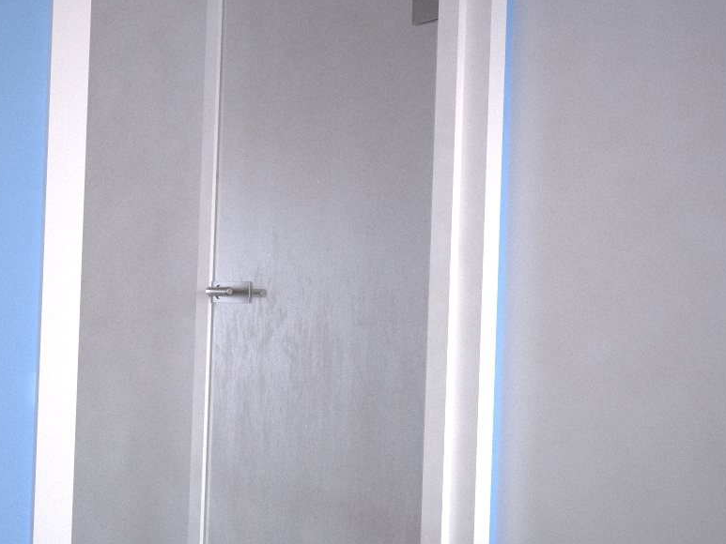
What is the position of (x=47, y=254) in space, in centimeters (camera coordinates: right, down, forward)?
(-44, -2, 115)

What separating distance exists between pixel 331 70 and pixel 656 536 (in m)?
1.35

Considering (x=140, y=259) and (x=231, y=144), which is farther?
(x=140, y=259)

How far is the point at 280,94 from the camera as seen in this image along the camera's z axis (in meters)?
2.29

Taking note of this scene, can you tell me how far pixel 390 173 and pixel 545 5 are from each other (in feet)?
1.67

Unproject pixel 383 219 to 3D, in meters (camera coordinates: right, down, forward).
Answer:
(0.05, -0.13, 2.02)

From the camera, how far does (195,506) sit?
2.43 m

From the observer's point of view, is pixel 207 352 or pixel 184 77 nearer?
pixel 207 352

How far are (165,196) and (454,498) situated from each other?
165cm

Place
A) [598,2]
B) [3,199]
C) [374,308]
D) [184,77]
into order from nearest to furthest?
1. [3,199]
2. [598,2]
3. [374,308]
4. [184,77]

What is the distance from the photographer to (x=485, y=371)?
1830 millimetres

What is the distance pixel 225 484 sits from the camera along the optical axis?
236cm

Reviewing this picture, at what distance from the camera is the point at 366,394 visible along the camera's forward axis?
79.5 inches

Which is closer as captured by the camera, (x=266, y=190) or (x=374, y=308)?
(x=374, y=308)

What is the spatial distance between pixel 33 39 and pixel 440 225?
99cm

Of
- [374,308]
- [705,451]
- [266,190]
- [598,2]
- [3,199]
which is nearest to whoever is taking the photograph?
[3,199]

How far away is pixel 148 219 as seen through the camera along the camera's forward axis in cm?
306

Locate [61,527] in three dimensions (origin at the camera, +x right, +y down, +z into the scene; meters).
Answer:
(-0.42, 0.36, 1.16)

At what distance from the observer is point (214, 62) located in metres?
2.48

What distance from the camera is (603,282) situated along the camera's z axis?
5.64 ft

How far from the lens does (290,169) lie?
225cm

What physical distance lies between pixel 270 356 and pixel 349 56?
818 mm

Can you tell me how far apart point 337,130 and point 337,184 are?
0.14 m
